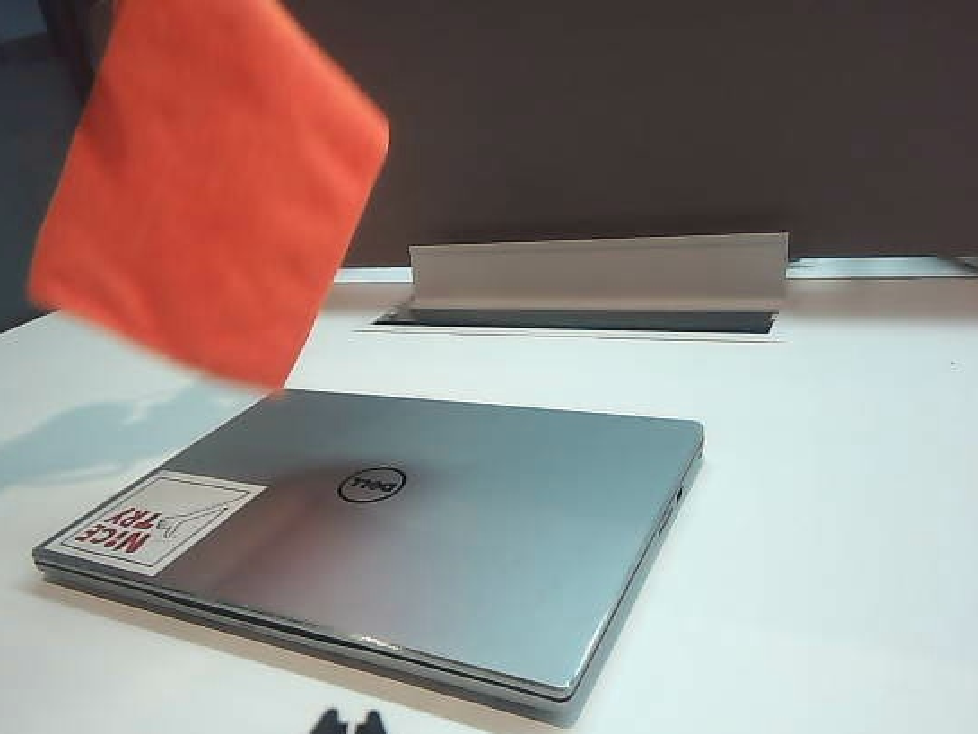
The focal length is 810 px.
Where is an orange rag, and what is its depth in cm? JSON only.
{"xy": [227, 153], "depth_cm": 43.2}
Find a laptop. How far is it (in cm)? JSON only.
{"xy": [445, 546], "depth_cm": 39.7}
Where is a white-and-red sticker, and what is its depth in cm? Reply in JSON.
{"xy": [139, 533], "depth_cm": 45.6}
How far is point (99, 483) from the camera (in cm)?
56.8
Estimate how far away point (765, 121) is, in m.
0.683
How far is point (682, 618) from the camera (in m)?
0.355
